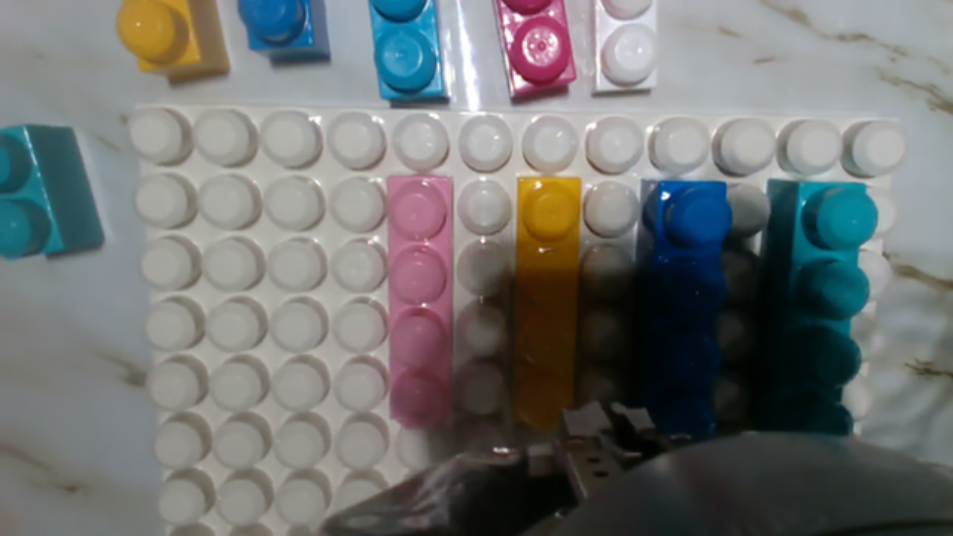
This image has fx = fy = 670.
If a pan meant to centre the blue brick near (51, 225) went the wrong way, which edge of the view would the blue brick near (51, 225) drift toward, left or right?
Left
Which direction, left or right, must x grow across the image so that the blue brick near (51, 225) gets a larger x than the yellow brick near (547, 230)?
Left
